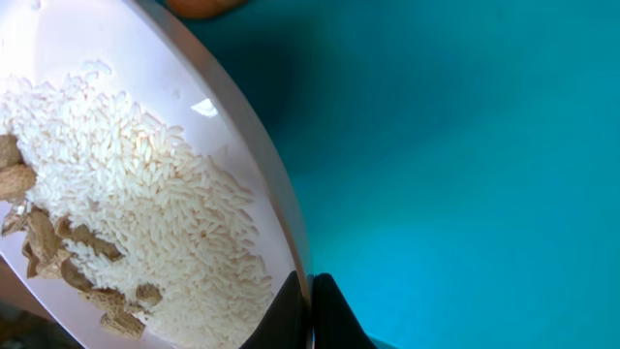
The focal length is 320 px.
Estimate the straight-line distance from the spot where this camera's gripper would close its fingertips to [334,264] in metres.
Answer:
0.15

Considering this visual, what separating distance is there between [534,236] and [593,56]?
10.6 centimetres

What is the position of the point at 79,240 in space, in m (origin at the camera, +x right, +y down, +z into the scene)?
(-0.099, 0.028, 0.133)

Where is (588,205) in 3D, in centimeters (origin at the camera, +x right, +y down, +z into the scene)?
(16.3, 1.7, 18.3)

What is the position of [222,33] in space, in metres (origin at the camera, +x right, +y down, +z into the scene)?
(-0.053, -0.086, 0.190)

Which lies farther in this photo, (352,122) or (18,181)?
(352,122)

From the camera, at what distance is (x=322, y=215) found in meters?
0.23

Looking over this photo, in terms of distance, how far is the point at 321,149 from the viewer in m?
0.21

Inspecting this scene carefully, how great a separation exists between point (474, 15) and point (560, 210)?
0.415ft

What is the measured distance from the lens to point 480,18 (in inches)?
6.23

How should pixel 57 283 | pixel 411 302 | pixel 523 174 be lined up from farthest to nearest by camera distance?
pixel 411 302 > pixel 523 174 > pixel 57 283

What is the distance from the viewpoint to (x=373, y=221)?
8.61 inches

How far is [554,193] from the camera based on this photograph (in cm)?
18.4

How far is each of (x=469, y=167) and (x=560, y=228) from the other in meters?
0.07

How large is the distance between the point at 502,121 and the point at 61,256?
9.21 inches

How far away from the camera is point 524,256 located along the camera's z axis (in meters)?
0.20

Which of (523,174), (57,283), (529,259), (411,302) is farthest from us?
(411,302)

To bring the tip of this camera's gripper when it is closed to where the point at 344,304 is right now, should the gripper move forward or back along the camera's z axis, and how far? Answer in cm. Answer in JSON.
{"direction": "back", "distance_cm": 2.3}

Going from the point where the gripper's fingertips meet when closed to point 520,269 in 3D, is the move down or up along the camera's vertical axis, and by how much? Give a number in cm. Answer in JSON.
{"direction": "down", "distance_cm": 3.0}

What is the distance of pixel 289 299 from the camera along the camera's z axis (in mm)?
74

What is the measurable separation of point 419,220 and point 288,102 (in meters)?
0.12

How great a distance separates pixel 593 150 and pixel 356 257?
0.509 ft

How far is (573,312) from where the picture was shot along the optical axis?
0.698 ft

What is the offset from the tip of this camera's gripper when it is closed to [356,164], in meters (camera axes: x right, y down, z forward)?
(0.030, -0.041, 0.109)

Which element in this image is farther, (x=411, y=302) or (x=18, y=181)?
(x=411, y=302)

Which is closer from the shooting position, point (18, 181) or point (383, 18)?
point (18, 181)

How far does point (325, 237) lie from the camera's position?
233 millimetres
